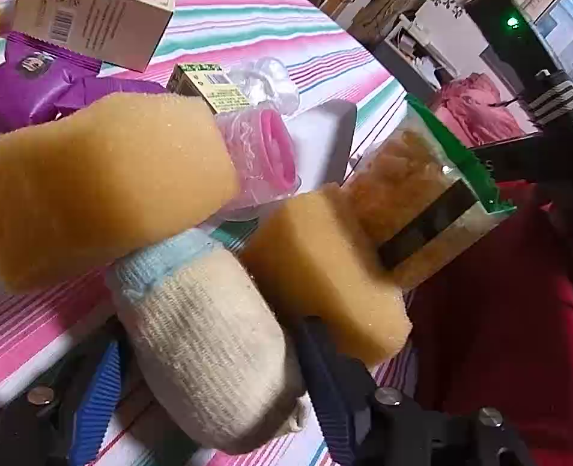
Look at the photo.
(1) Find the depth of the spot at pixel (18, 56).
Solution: Approx. 117 millimetres
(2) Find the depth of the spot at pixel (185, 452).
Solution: Approx. 107 millimetres
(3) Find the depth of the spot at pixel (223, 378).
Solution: Approx. 89 millimetres
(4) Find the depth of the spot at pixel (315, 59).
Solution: Approx. 379 millimetres
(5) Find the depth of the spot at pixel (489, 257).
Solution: Approx. 200 millimetres
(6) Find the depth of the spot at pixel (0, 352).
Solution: Approx. 86 millimetres
